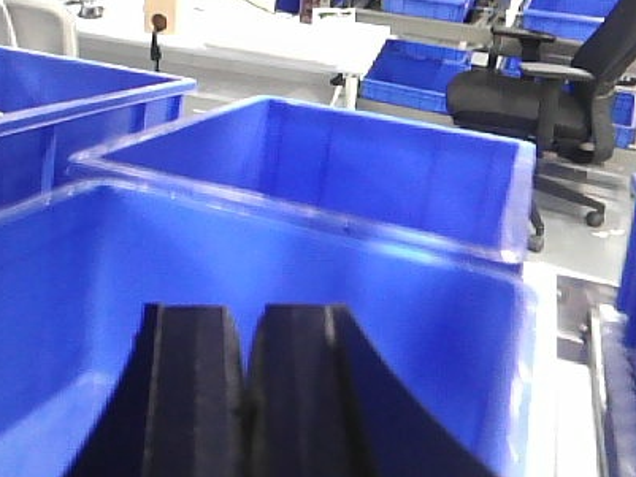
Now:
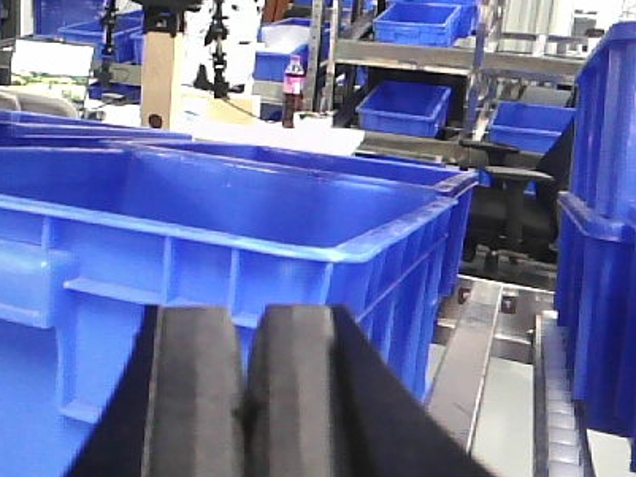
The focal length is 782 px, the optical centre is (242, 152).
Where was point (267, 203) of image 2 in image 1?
[283, 260]
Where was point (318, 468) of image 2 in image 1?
moved
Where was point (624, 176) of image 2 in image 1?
out of view
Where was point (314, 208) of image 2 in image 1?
[345, 273]
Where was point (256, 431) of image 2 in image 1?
on the gripper
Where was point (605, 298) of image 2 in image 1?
out of view
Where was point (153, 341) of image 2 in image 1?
on the gripper
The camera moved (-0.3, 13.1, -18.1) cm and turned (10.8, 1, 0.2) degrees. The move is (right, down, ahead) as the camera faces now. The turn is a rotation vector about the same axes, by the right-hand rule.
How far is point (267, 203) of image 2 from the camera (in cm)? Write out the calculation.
In image 1: (283, 260)
Lens distortion: small
With the camera's turn undone = (283, 260) rotated by (-10.8, -1, -0.2) degrees = (271, 416)
Disparity in y = 416 - 203 = 213 px
Pixels from centre = 416 - 152 = 264 px
Depth = (focal length · move down - pixels from centre · move ahead) / disparity = (782 · 13.1 - 264 · (-18.1)) / 213 = (10244.2 - (-4778.4)) / 213 = 15022.6 / 213 = 70.5 cm
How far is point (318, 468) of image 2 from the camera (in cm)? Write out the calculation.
In image 1: it moved, so can't triangulate
Estimated depth ≈ 8.5 cm
